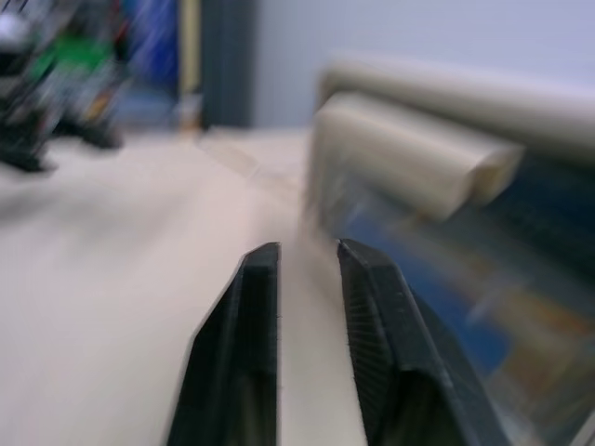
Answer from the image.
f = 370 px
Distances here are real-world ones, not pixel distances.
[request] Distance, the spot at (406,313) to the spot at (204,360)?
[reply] about 0.035 m
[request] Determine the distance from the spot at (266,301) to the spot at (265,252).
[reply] about 0.018 m
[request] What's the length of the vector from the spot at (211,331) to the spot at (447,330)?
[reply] about 0.042 m
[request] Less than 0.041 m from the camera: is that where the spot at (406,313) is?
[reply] no
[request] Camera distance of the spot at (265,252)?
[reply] about 0.081 m
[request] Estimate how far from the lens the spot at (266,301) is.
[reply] about 0.065 m
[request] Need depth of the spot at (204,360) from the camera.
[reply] about 0.062 m
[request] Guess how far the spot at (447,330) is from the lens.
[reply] about 0.065 m
